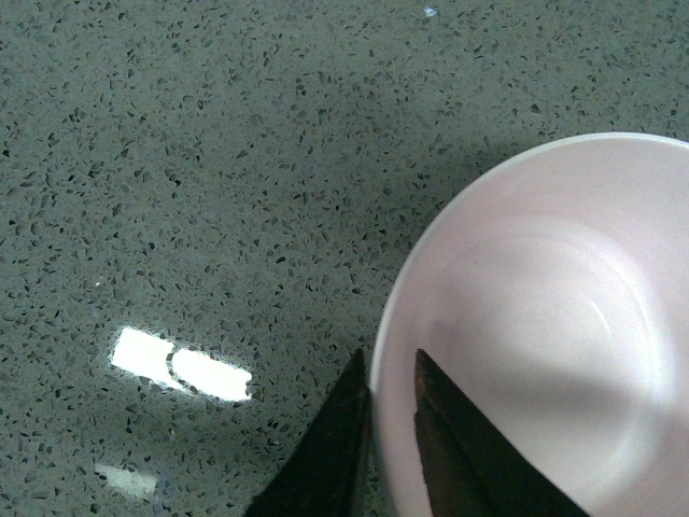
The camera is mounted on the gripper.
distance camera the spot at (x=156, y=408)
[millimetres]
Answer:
119 mm.
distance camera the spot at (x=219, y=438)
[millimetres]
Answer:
120 mm.
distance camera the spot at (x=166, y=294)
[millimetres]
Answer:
122 mm.
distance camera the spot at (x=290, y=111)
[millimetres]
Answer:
132 mm.
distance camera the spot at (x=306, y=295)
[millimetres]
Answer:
126 mm.
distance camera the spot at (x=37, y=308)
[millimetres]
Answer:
119 mm.
